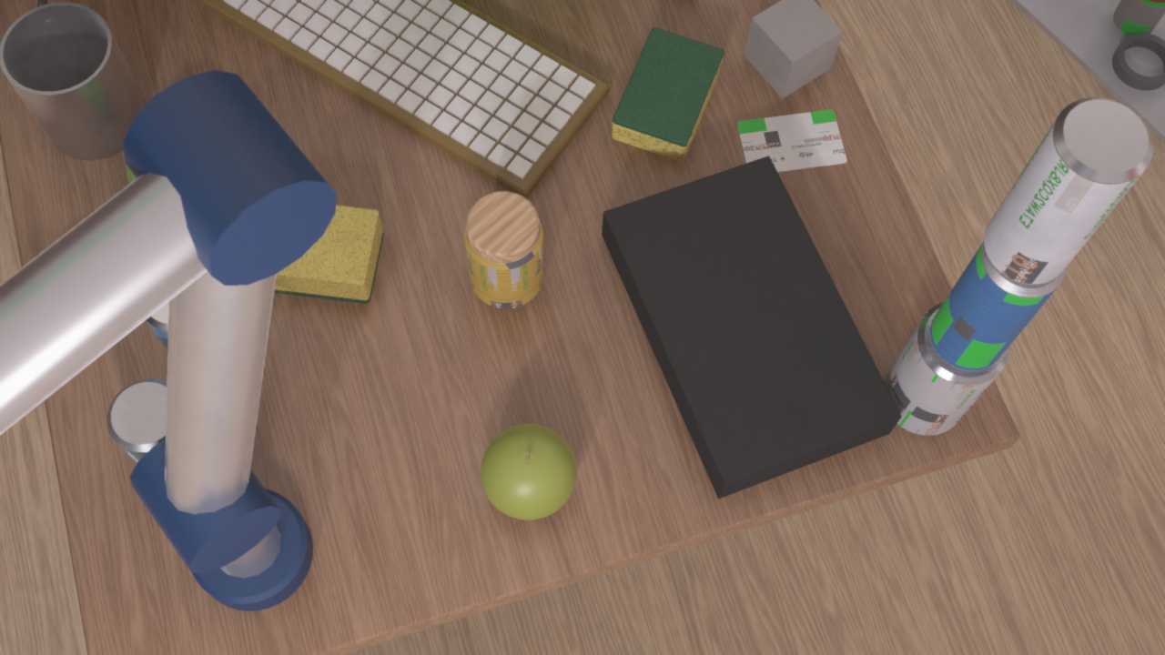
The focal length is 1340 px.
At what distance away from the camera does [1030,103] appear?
7.371 ft

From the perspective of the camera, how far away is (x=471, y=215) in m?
1.009

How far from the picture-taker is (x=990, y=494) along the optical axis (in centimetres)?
198.0

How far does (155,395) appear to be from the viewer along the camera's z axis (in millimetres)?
911

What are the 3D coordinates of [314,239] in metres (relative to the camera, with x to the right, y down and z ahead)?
(-0.124, -0.041, 0.620)

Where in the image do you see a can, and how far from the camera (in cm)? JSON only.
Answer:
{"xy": [985, 314], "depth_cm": 85.8}

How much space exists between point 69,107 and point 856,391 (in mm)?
655

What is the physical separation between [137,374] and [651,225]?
424mm

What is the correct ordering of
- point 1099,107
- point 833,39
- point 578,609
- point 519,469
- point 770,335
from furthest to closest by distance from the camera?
point 578,609, point 833,39, point 770,335, point 519,469, point 1099,107

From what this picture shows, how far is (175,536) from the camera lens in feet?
2.730

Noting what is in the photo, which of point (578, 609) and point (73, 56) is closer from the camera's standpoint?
point (73, 56)

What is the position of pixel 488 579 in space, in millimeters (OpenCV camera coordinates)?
(-70, 189, 1000)

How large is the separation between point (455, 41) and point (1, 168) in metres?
1.296

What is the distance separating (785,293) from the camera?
3.442 feet

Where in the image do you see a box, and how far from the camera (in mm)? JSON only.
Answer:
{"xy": [747, 326], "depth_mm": 1038}

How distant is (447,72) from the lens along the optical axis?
1158 millimetres

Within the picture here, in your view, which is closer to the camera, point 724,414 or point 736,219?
point 724,414

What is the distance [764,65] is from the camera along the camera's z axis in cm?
116.3

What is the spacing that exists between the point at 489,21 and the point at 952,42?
1341 mm
